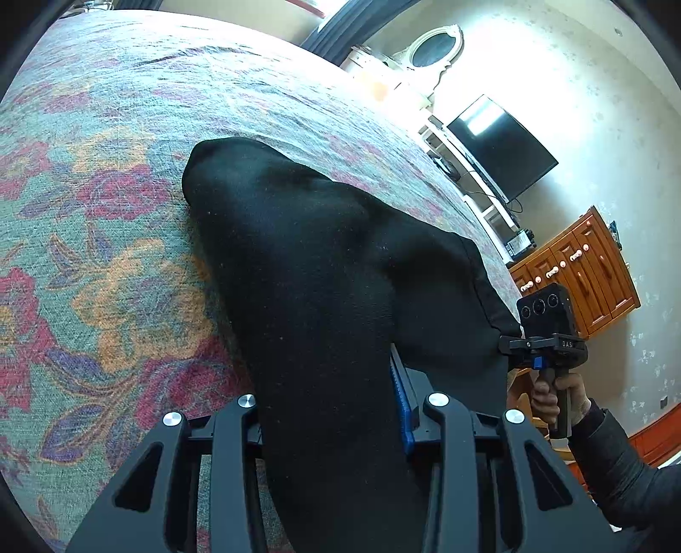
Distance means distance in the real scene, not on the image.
pixel (463, 293) to pixel (384, 136) straight line: 54.2cm
more distant of pixel (507, 347) / pixel (436, 82): pixel (436, 82)
camera-to-pixel (463, 293) distance: 22.9cm
sensor-to-pixel (467, 105) distance: 176.2cm
